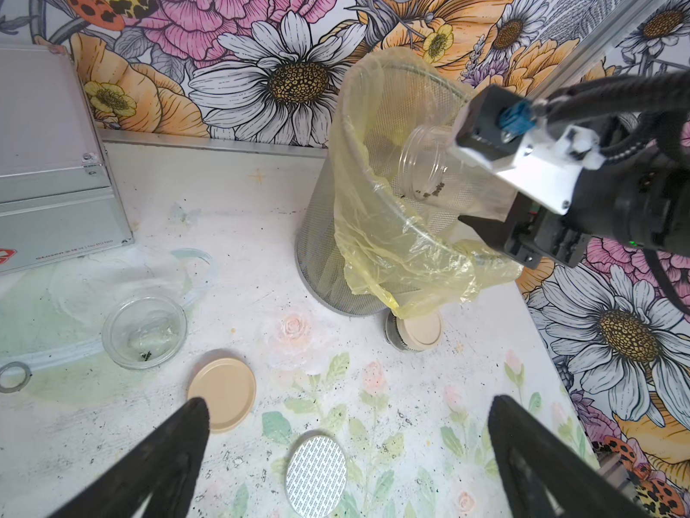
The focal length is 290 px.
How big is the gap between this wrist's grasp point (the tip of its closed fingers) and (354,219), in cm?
19.6

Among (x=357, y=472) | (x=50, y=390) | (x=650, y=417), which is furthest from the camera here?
(x=650, y=417)

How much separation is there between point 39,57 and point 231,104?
0.778 feet

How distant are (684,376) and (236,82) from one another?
92.7cm

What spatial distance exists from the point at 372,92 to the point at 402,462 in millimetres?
477

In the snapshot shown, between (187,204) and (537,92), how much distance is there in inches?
31.16

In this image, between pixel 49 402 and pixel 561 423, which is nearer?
pixel 49 402

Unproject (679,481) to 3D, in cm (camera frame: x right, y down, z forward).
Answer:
(62.9, 39.1, 53.9)

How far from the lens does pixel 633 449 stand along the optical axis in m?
0.593

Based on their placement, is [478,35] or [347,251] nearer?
[347,251]

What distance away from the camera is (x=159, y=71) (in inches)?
16.79

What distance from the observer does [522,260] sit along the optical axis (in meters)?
0.246

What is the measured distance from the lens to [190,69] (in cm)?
43.5

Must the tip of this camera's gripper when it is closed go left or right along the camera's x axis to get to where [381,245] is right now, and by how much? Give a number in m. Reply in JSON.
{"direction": "right", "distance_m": 0.030}

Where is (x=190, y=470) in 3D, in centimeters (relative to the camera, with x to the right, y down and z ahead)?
(-4.5, 5.8, 8.9)

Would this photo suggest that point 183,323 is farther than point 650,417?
No

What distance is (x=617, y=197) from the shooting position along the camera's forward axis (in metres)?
0.181

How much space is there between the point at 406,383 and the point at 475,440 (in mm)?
154

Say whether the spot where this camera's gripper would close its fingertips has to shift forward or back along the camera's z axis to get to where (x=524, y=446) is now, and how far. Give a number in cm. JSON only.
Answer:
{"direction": "back", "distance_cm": 1.8}

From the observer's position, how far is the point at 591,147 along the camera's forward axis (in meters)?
0.178

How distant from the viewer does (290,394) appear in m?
0.413

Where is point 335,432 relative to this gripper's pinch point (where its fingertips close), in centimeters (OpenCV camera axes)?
(-1.6, 18.1, 32.0)

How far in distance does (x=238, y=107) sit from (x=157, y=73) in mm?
121

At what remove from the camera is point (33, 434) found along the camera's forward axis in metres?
0.309

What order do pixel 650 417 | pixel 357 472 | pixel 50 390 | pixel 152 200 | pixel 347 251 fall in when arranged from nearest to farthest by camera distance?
pixel 347 251 < pixel 50 390 < pixel 357 472 < pixel 152 200 < pixel 650 417

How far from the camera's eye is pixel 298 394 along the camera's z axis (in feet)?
1.370

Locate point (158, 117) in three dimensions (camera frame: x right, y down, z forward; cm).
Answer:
(-31.0, -22.0, 48.6)
